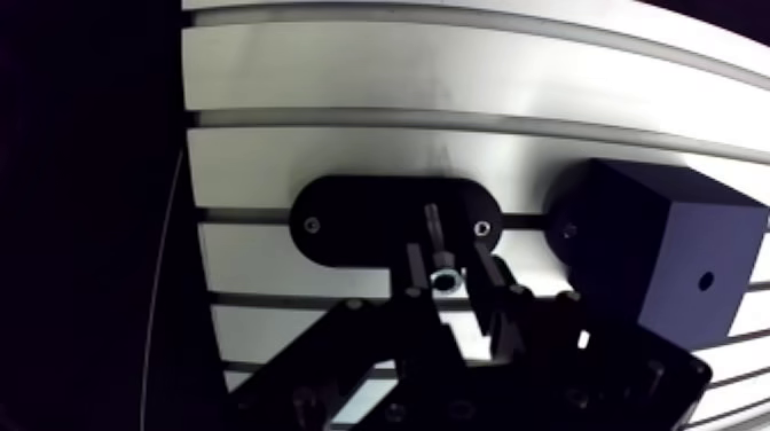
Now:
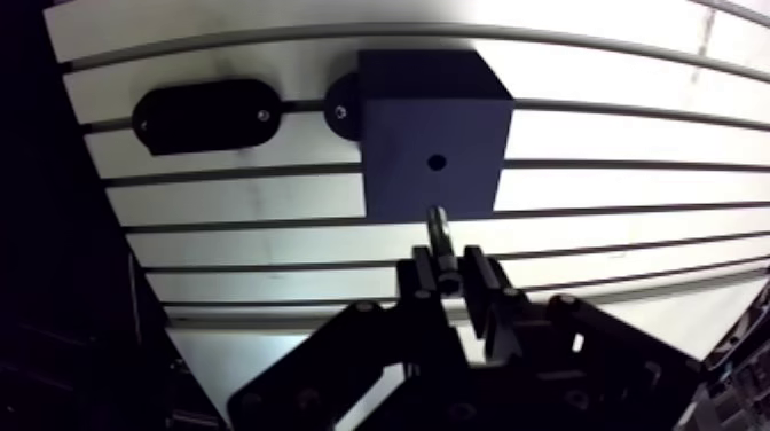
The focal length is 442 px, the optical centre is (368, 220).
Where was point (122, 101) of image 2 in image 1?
[275, 184]
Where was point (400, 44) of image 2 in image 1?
[627, 155]
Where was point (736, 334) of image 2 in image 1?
out of view
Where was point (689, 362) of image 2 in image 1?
on the gripper
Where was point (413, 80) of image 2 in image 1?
[678, 189]
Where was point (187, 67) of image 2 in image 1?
[385, 150]
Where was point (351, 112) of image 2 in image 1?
[578, 231]
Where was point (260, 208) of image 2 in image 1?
hidden
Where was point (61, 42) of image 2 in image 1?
[199, 82]
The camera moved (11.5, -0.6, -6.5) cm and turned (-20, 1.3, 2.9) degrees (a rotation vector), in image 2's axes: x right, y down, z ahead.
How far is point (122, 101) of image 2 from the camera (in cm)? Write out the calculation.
In image 1: (275, 184)
Lens distortion: too large to triangulate
Depth ~ 26.0 cm
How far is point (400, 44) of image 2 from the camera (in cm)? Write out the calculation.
In image 1: (627, 155)
Lens distortion: too large to triangulate
Depth ~ 25.2 cm
